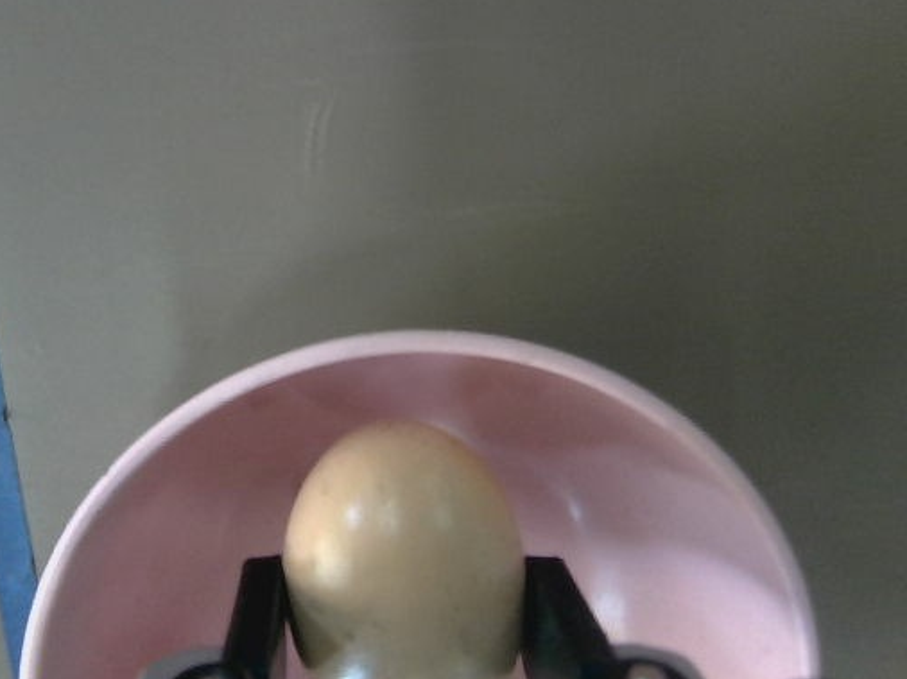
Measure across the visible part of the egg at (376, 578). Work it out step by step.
True span ≈ 4.1 cm
Endpoints: (287, 578), (522, 578)
Span in the image = 522 - 287 = 235 px
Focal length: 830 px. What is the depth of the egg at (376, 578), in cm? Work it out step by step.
Distance from the camera = focal length * true span / span in the image = 830 * 4.1 / 235 = 14.5 cm
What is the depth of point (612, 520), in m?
0.166
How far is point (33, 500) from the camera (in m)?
0.189
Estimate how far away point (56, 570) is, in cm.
13.5
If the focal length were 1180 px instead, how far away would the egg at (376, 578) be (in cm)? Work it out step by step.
Distance from the camera = focal length * true span / span in the image = 1180 * 4.1 / 235 = 20.6 cm
